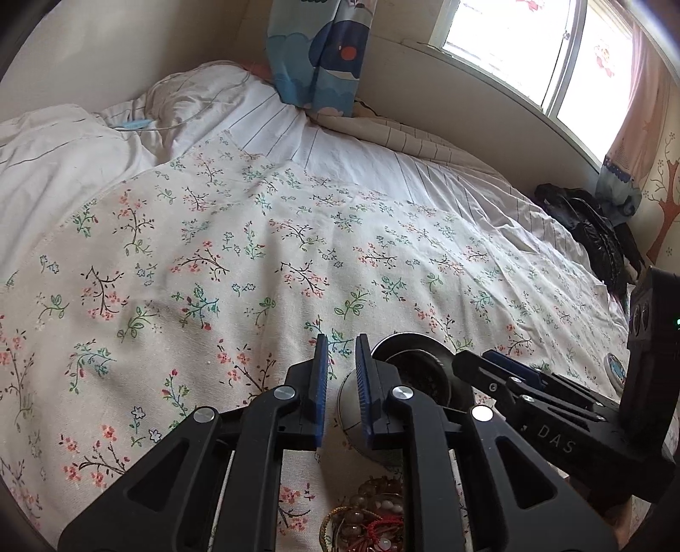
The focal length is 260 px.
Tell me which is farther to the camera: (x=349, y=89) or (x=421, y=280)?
(x=349, y=89)

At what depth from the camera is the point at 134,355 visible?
13.7 cm

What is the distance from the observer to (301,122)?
640 millimetres

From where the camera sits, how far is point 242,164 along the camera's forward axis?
0.44 m

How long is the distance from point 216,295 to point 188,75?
0.64 metres

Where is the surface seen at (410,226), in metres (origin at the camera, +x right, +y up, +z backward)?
(0.124, 0.085, -0.431)

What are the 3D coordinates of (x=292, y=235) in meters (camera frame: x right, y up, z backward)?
(-0.056, 0.050, -0.315)

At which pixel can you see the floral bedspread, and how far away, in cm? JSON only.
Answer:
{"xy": [255, 263], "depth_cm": 27.6}

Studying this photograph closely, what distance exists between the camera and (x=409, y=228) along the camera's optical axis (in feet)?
1.39

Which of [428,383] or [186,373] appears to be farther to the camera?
[428,383]

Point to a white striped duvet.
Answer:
[85,140]

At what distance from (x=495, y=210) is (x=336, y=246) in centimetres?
54.3

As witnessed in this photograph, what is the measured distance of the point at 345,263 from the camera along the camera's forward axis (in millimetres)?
295

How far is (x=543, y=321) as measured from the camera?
323 mm

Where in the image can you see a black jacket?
(591,229)

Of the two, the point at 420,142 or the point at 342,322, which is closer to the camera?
the point at 342,322

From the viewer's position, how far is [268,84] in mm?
607

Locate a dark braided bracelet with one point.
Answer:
[419,374]

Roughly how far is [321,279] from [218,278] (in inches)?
4.11

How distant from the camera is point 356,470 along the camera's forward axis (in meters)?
0.15

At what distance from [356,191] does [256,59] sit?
2.310ft

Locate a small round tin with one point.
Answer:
(615, 365)
